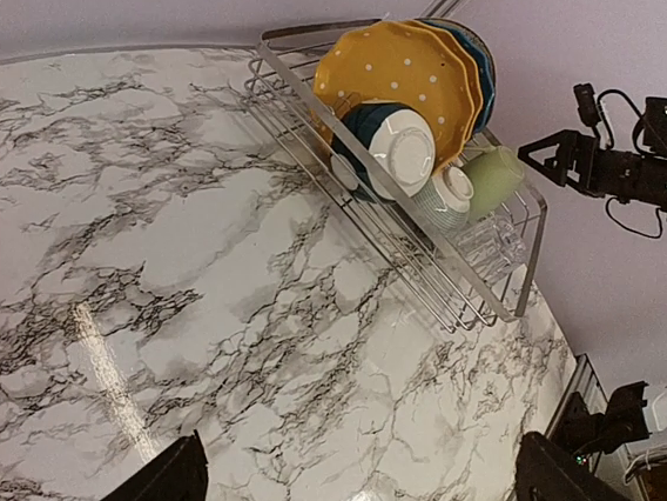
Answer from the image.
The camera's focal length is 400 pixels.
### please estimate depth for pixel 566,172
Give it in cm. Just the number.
39.5

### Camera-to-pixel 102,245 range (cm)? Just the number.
29.5

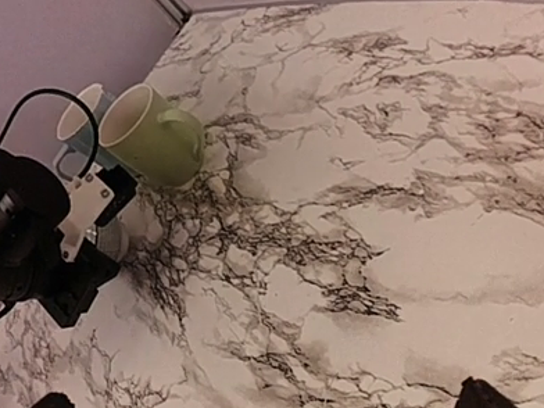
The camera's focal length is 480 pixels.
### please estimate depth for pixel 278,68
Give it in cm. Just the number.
54.6

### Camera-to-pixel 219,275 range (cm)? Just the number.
43.5

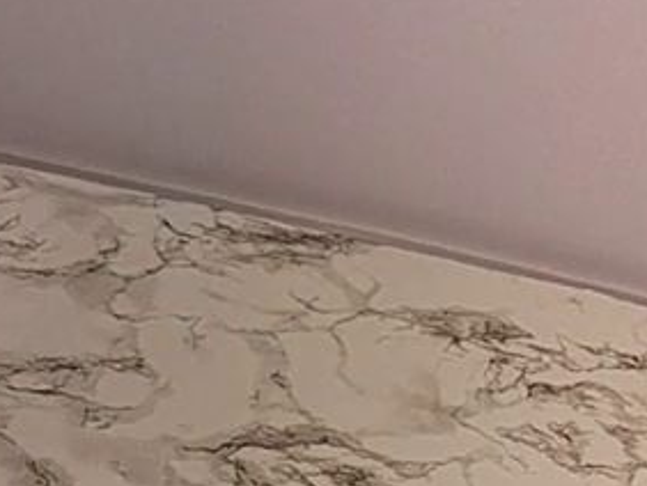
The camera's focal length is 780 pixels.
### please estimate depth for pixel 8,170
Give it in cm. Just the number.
56.0

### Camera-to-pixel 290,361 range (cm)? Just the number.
49.5

